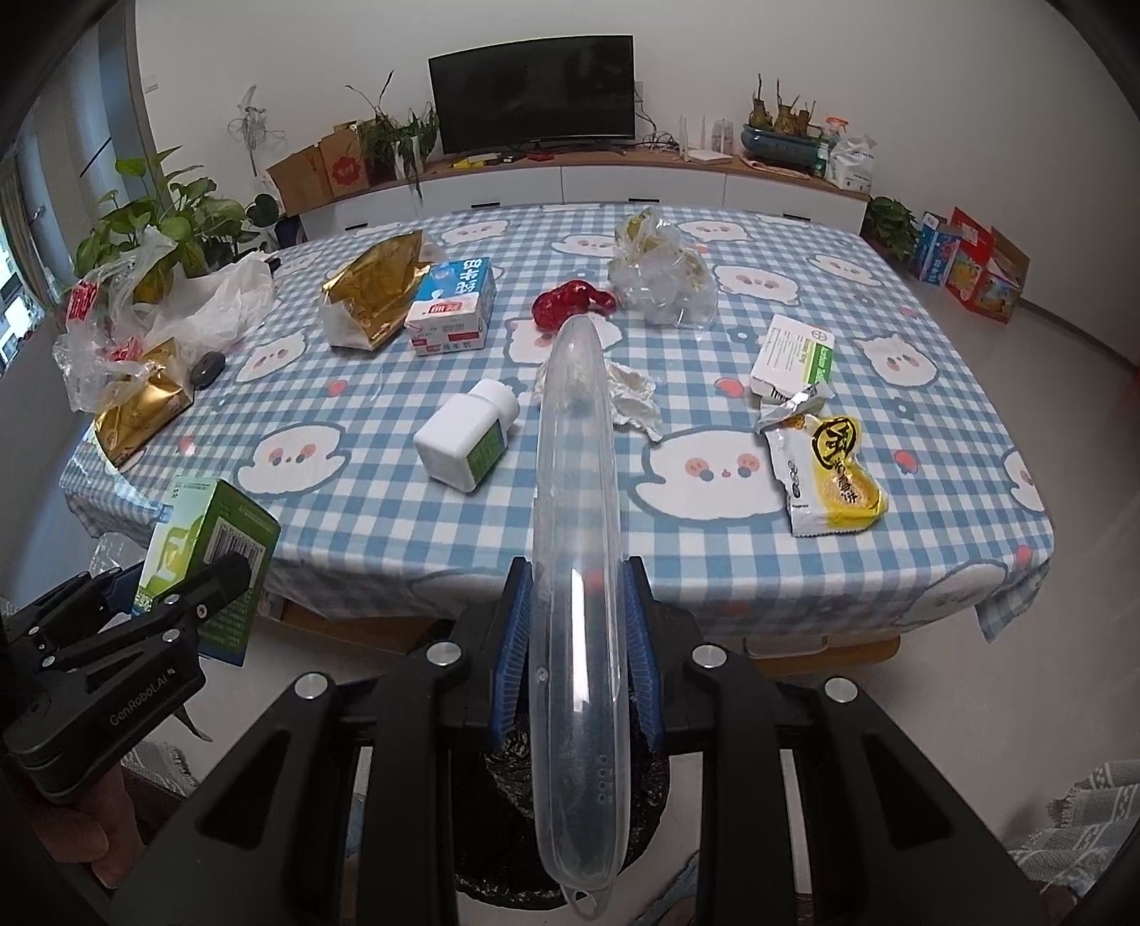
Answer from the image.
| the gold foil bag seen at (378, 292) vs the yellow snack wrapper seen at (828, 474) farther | gold foil bag |
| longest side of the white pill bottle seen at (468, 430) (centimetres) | 8 |
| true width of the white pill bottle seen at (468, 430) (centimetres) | 5 |
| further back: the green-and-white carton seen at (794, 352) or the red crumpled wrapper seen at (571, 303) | red crumpled wrapper |
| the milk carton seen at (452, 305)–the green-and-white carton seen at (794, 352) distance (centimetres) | 29 |
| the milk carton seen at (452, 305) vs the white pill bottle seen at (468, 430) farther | milk carton |
